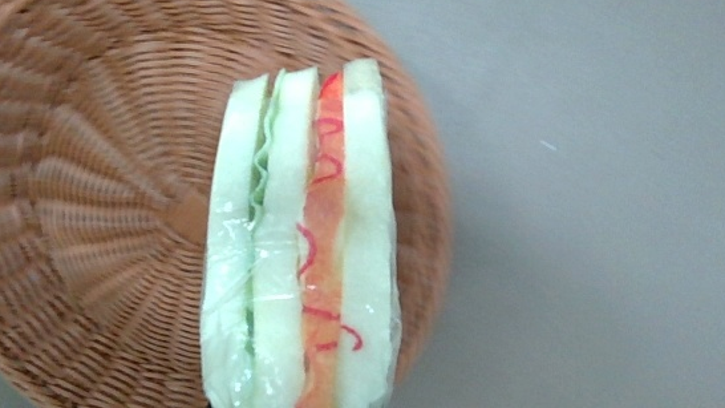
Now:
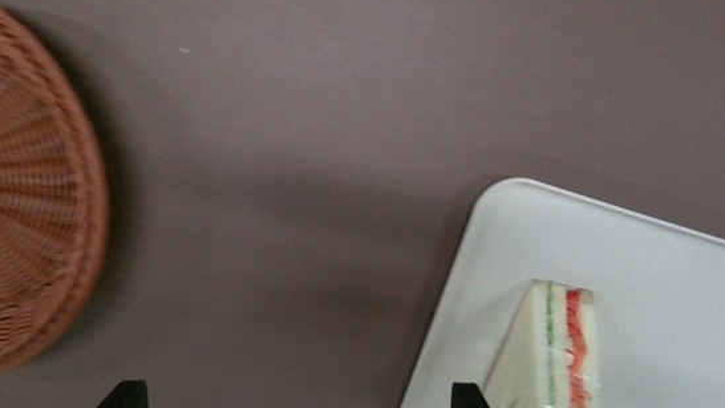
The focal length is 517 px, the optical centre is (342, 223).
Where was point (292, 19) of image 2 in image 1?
[699, 146]
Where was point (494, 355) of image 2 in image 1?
out of view
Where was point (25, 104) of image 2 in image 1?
hidden
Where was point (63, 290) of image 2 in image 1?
hidden
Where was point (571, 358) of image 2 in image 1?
out of view
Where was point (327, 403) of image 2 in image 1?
out of view
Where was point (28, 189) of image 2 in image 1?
hidden
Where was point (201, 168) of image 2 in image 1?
[512, 282]
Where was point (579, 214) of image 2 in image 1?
out of view
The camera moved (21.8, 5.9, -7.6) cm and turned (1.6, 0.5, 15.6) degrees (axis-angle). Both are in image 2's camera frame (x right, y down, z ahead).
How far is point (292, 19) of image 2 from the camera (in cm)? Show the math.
Same point in image 1: (699, 146)
Lens distortion: small
Corrected for the turn = (699, 146) rotated by (-1.6, -0.5, -15.6) degrees = (659, 70)
Parallax in x = 659 − 292 = 367 px
Pixels from centre = 659 − 342 = 317 px
Depth = (focal length × move right − pixels from centre × move ahead) ÷ parallax = (517 × 21.8 − 317 × (-7.6)) ÷ 367 = (11270.6 − (-2409.2)) ÷ 367 = 13679.8 ÷ 367 = 37.3 cm
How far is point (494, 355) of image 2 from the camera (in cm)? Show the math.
Same point in image 1: out of view, so can't triangulate
Estimated depth ≈ 42.4 cm
